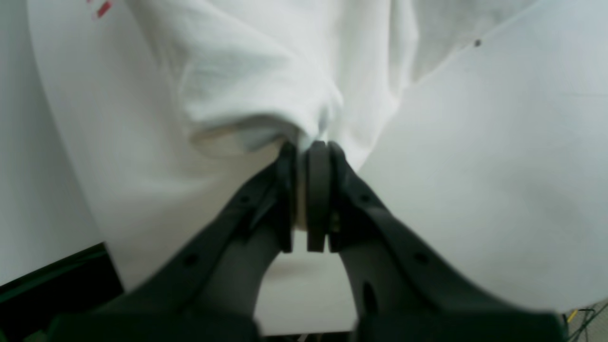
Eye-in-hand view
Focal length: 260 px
**I want to know how far the surface at (518, 126) is from the surface at (531, 208). (Unit: cm)**
5.2 centimeters

**I want to know how far the surface at (532, 79) is from the surface at (574, 44). (Unit: cm)**
2.4 centimeters

**I want to know how far the surface at (420, 47) is from the surface at (553, 155). (Unit: cm)**
10.0 centimeters

**Do you think the surface at (531, 208) or the surface at (574, 44) is closer to the camera?**
The surface at (574, 44)

**distance camera the surface at (553, 155)
(Unit: cm)**
14.9 centimeters

**Could you check which is nearer to the camera, the surface at (485, 229) or the surface at (532, 79)?**
The surface at (532, 79)

**How far does the camera sit from the surface at (420, 47) in cm?**
15.5 centimeters

